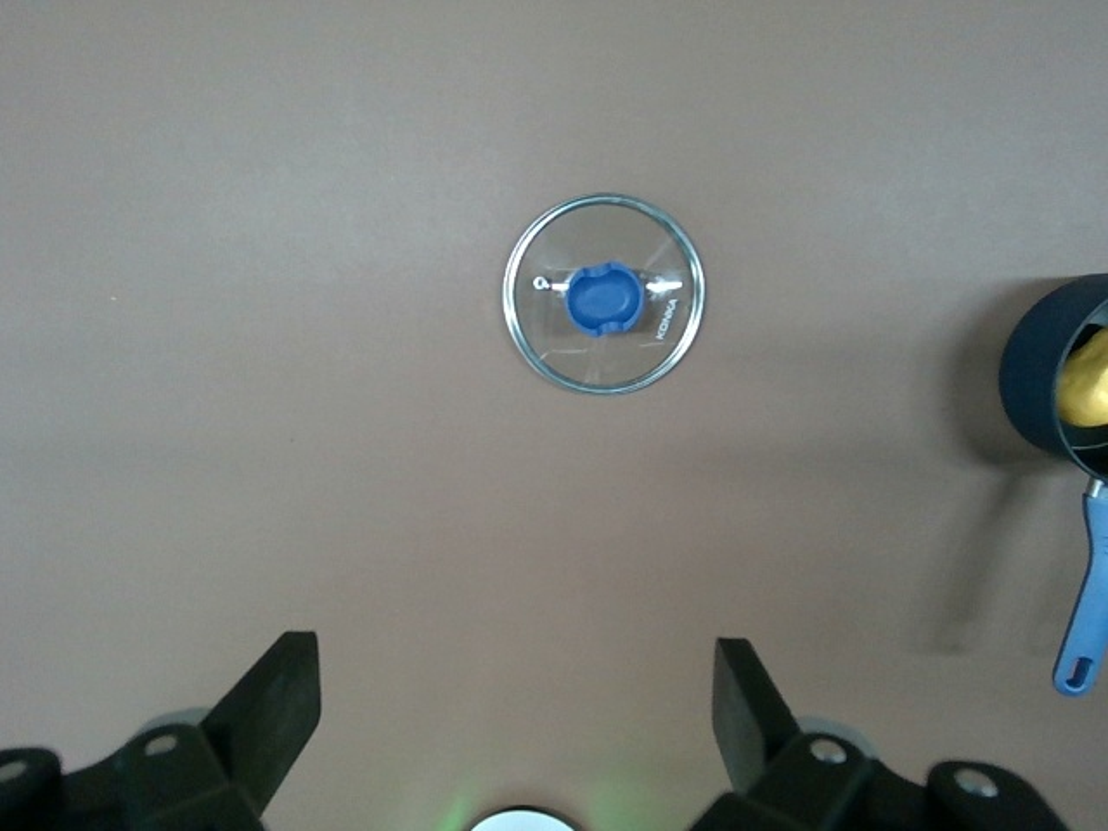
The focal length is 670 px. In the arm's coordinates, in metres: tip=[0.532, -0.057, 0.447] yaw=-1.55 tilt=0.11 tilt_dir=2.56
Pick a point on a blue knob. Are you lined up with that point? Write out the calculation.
Blue knob: at (606, 298)
Going straight down, the gripper lands at: (580, 401)
Error right in the picture ≈ 0.024 m
Error up in the picture ≈ 0.091 m
Picture right, in the arm's axes = (cos(yaw), sin(yaw)) = (cos(-1.55), sin(-1.55)) = (0.021, -1.000)
Picture up, in the arm's axes = (-sin(yaw), cos(yaw)) = (1.000, 0.021)
Move = error right × picture right + error up × picture up = 0.024 × (0.021, -1.000) + 0.091 × (1.000, 0.021) = (0.092, -0.022) m
New position = tip + move = (0.532, -0.057) + (0.092, -0.022) = (0.624, -0.079) m
Length of the move = √(0.092² + (-0.022)²) = 0.095 m
Lined up (within 0.02 m)? 0.095 ≥ 0.02, so no
